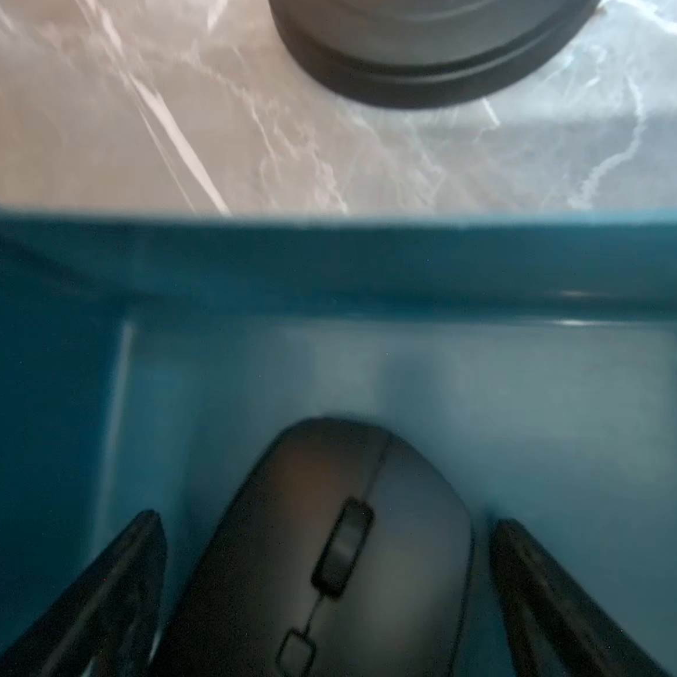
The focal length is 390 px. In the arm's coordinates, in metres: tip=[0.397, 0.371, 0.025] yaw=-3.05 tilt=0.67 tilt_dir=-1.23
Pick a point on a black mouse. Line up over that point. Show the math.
Black mouse: at (333, 559)
Spot straight below the gripper: (348, 543)
Error right in the image ≈ 0.000 m
Error up in the image ≈ 0.002 m
Image right, in the arm's axes = (cos(yaw), sin(yaw)) = (cos(-3.05), sin(-3.05)) = (-0.996, -0.091)
Image up, in the arm's axes = (-sin(yaw), cos(yaw)) = (0.091, -0.996)
Move = error right × image right + error up × image up = 0.000 × (-0.996, -0.091) + 0.002 × (0.091, -0.996) = (0.000, -0.002) m
Goal = tip + move = (0.397, 0.371) + (0.000, -0.002) = (0.397, 0.369) m
Distance to move = √(0.000² + (-0.002)²) = 0.002 m
Lined up before the move (within 0.02 m)? 0.002 < 0.02, so yes
